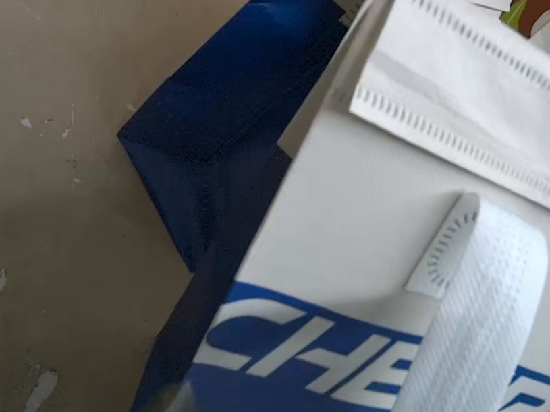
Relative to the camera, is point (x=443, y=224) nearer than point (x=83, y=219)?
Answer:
Yep.
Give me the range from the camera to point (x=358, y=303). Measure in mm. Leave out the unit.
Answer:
119
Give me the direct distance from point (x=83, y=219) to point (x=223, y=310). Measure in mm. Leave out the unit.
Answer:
234
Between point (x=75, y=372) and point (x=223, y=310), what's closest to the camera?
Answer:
point (x=223, y=310)
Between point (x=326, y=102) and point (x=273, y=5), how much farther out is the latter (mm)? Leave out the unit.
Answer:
147
